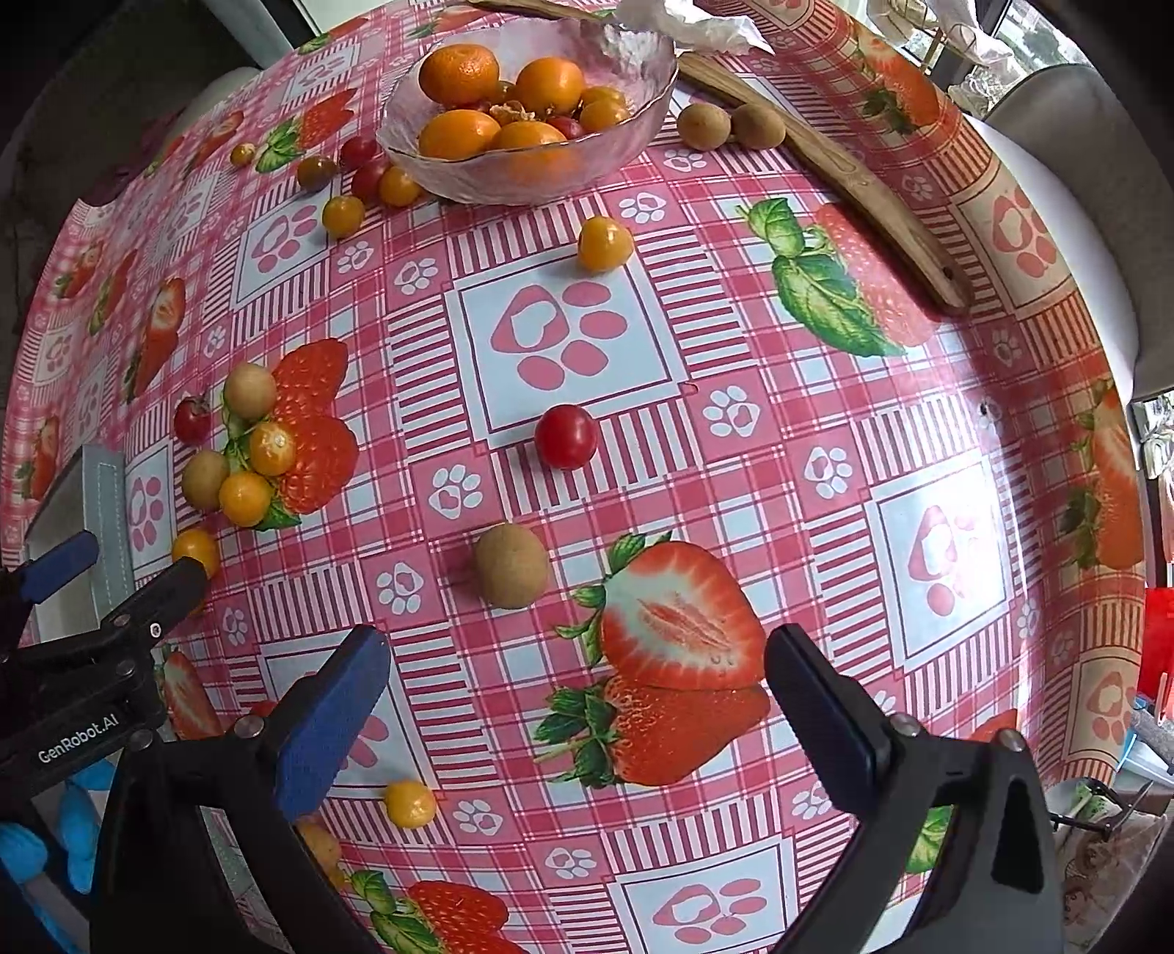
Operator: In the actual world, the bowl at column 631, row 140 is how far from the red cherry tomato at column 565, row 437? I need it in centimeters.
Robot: about 11.4 cm
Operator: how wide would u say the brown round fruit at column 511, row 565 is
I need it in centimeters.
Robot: about 2.2 cm
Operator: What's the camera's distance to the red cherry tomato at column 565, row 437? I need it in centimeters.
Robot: about 13.4 cm
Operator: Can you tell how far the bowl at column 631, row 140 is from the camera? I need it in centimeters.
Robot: about 12.4 cm
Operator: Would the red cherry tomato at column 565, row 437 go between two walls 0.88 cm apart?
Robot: no
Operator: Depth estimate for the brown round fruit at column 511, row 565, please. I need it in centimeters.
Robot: about 12.8 cm
